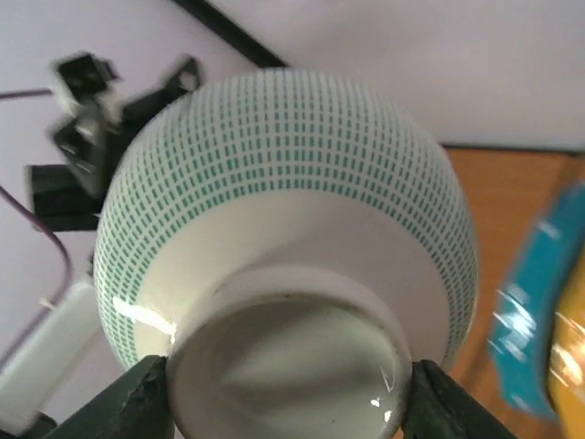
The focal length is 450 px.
(1) Which is farther from the spot the photo was taken from, the point at (455, 123) or the point at (366, 267)?
1: the point at (455, 123)
2: the point at (366, 267)
Solution: 1
(2) From this vantage point, how far off is the point at (248, 373)?
1: 16cm
2: 9cm
Solution: 2
(3) I need to know: is the point at (424, 152) nearer the camera than the point at (491, 406) is?
1: Yes
2: No
Solution: 1
(4) please estimate depth for the point at (492, 100)
1: 97cm
2: 32cm
3: 55cm
Solution: 3
(5) Is distance camera to the point at (428, 37) smaller than 30cm?
1: Yes
2: No
Solution: 2
(6) Distance, the point at (248, 373) to the point at (491, 406)?
1: 22cm
2: 48cm
Solution: 2
(7) What's the straight distance from the point at (428, 37) over to the point at (424, 152)?
1: 46cm
2: 26cm
Solution: 1
